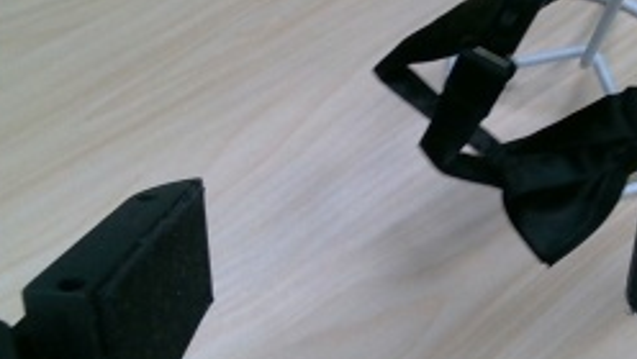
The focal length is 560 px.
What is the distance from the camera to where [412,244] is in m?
0.265

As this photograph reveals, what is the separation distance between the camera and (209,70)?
0.323 m

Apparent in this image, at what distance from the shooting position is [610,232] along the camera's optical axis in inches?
10.11

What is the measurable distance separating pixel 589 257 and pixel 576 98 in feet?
0.297

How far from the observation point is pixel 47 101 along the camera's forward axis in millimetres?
325

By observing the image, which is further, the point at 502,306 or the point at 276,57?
the point at 276,57

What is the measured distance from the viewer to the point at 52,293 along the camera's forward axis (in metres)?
0.071

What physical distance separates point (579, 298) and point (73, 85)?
288 mm

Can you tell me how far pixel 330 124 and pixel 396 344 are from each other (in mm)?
121

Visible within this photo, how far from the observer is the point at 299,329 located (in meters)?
0.253

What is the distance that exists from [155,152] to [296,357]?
0.132 m

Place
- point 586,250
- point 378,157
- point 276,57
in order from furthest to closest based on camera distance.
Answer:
point 276,57 → point 378,157 → point 586,250

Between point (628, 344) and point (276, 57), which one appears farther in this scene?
point (276, 57)

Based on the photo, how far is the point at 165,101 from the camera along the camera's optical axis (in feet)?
1.039

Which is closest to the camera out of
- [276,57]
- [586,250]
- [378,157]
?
[586,250]

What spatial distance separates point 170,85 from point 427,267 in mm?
173

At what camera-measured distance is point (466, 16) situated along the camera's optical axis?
0.564ft

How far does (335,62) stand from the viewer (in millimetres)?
317

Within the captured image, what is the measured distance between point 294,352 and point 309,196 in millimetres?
77

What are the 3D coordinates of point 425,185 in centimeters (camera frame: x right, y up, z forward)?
(5.4, -0.3, 27.8)

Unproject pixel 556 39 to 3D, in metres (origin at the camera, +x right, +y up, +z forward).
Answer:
(0.136, 0.080, 0.311)

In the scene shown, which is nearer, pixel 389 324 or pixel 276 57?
pixel 389 324

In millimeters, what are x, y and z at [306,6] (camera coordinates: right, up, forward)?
(-5, 101, 337)
